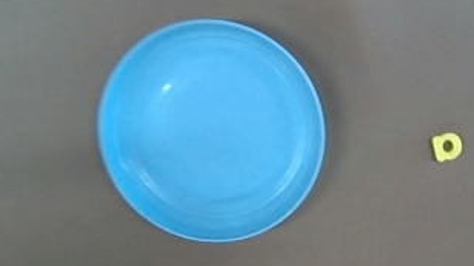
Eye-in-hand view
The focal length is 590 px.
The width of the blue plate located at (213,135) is 0.197m.
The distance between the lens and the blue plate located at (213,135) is 0.539m.
